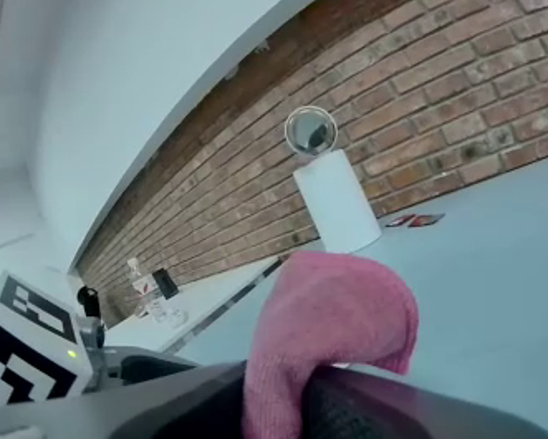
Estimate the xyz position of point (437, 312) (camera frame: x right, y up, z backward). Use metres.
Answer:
(0.155, -0.086, -0.201)

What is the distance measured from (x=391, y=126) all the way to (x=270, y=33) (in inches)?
18.46

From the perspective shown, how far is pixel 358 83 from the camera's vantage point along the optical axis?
655 mm

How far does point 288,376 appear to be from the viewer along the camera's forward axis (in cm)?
7.6

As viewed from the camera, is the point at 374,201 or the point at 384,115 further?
the point at 374,201

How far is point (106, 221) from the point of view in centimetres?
181.6

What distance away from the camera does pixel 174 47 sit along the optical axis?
31.55 inches

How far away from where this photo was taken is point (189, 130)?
3.447 ft

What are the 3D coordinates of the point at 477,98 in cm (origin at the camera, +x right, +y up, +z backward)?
(50.9, 31.5, -49.8)

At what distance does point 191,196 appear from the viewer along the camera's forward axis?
115.7cm

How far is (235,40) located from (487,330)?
2.830ft

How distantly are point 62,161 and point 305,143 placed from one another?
7.244 ft

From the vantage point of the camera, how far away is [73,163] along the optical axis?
1.600 metres

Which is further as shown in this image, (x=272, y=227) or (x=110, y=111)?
(x=110, y=111)

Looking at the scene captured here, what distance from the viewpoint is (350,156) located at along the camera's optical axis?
0.725 m

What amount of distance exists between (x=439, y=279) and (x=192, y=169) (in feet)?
3.488

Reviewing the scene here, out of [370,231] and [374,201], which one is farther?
[374,201]
